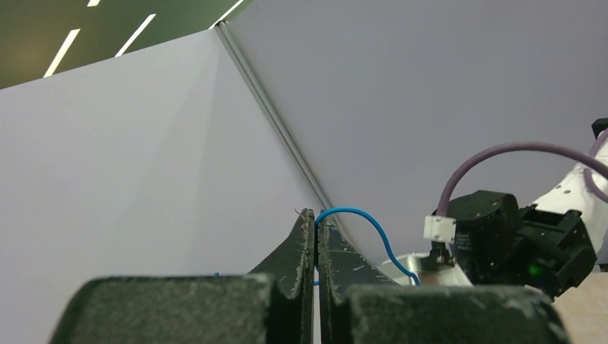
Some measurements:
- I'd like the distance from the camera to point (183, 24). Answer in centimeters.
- 369.7 cm
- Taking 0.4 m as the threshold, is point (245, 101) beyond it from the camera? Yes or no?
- yes
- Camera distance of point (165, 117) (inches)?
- 32.1 in
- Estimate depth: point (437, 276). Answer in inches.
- 9.8 in
